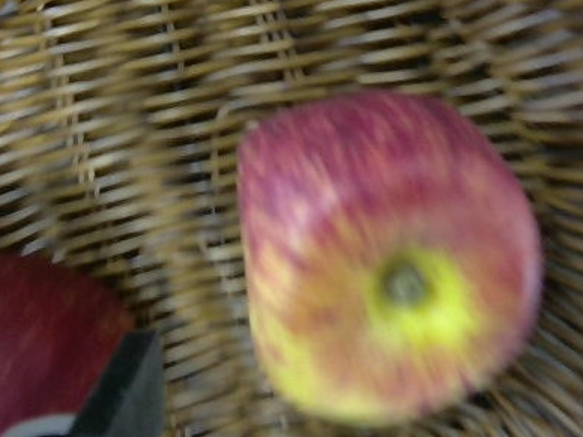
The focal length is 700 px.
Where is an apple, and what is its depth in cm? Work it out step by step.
Pixel: (389, 229)
Edges: (376, 91), (409, 420)
Apparent size = sqrt((409 - 376)^2 + (420 - 91)^2) = 331 px
True size: about 6.9 cm
Depth = focal length * true size / apparent size = 700 * 6.9 / 331 = 14.6 cm
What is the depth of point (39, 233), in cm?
20.4
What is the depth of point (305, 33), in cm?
19.0
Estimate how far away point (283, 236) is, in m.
0.137
